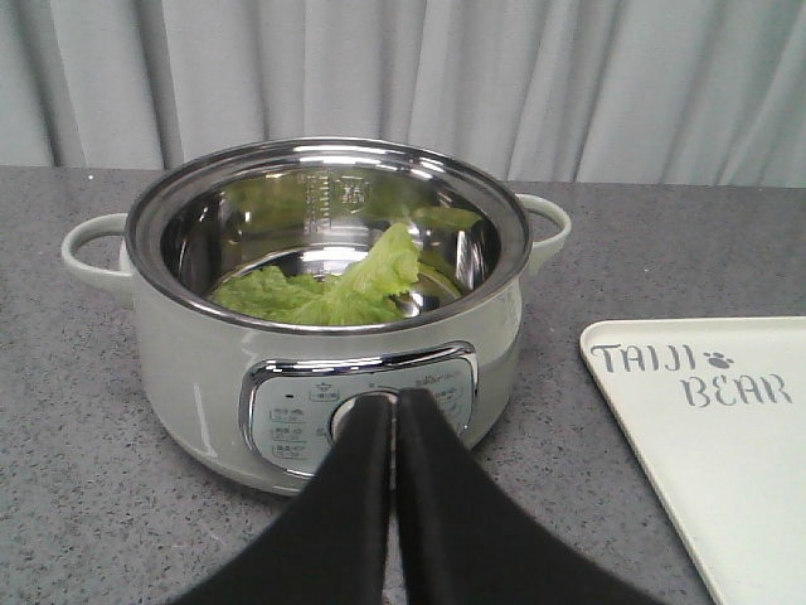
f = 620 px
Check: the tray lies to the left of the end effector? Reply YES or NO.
NO.
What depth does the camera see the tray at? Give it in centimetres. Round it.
The tray appears at a camera distance of 45 cm.
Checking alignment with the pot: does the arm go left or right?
The pot lies to the gripper's left.
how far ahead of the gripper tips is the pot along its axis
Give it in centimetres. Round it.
Counting only the direction the gripper points, the pot is ahead of the jaw tips by 15 cm.
